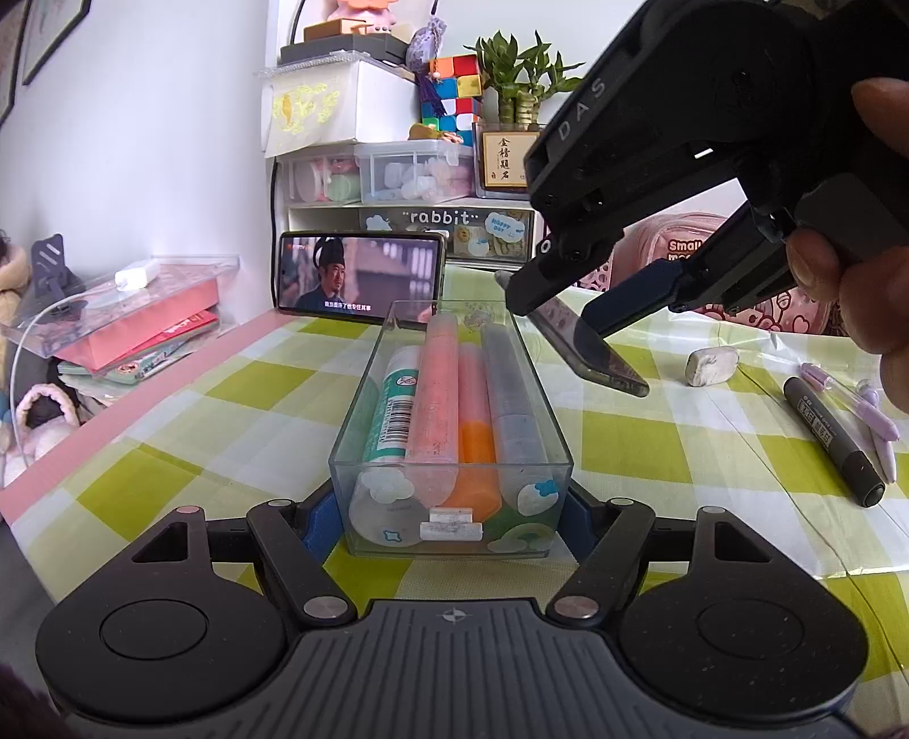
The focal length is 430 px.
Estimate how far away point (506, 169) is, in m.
0.359
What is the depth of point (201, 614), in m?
0.053
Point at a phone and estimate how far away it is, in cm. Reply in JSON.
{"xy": [361, 279], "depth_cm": 33.2}
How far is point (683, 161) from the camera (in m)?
0.086
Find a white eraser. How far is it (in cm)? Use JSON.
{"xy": [712, 364], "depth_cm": 24.4}
